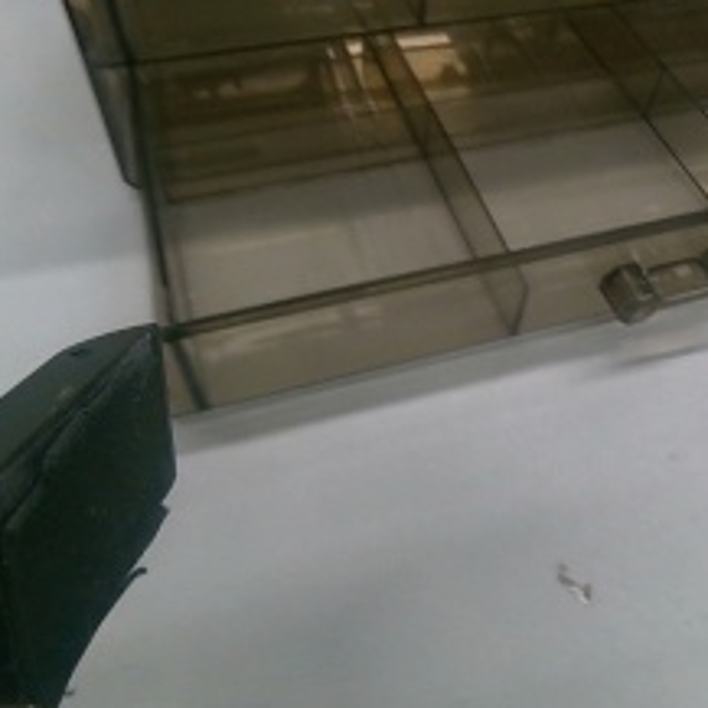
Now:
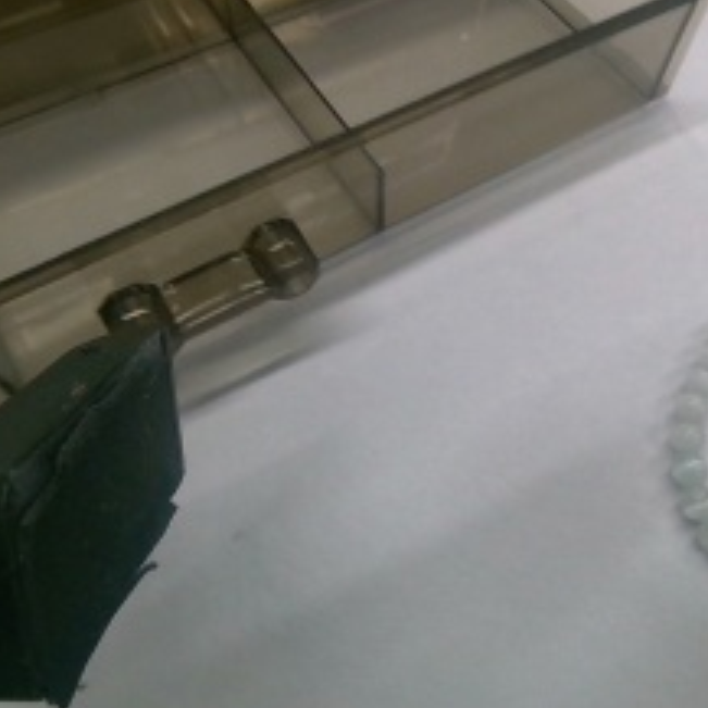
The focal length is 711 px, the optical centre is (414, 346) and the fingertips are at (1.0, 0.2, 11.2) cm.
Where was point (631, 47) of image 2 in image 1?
out of view
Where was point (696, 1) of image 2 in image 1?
out of view
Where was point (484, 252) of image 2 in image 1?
out of view
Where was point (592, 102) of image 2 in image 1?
out of view
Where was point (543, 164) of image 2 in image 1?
out of view
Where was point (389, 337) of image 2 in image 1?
out of view
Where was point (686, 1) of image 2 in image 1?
out of view
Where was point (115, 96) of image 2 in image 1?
[556, 141]
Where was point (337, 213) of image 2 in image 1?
out of view
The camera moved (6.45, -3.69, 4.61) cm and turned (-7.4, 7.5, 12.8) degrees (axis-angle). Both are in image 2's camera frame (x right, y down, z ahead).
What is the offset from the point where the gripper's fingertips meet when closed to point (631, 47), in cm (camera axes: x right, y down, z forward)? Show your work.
Match in image 1: out of view, so can't triangulate
Depth by eye ≈ 13.8 cm
Right of the camera = (x − centre x) × depth ÷ focal length = (631 − 414) × 13.8 ÷ 711 = 4.2 cm
Down from the camera = (y − centre y) × depth ÷ focal length = (47 − 346) × 13.8 ÷ 711 = -5.8 cm
Offset = (right, down, depth) − fingertips = (4.2, -5.8, 13.8) − (1.0, 0.2, 11.2) = (3.2, -6.0, 2.6) cm
If I closed now, would that point be between the fingertips? no
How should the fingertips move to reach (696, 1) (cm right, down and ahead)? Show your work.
Match in image 1: out of view, so can't triangulate
Depth by eye ≈ 13.8 cm
Right of the camera = (x − centre x) × depth ÷ focal length = (696 − 414) × 13.8 ÷ 711 = 5.5 cm
Down from the camera = (y − centre y) × depth ÷ focal length = (1 − 346) × 13.8 ÷ 711 = -6.7 cm
Offset = (right, down, depth) − fingertips = (5.5, -6.7, 13.8) − (1.0, 0.2, 11.2) = (4.5, -6.9, 2.6) cm
If I closed now, would that point be between the fingertips? no
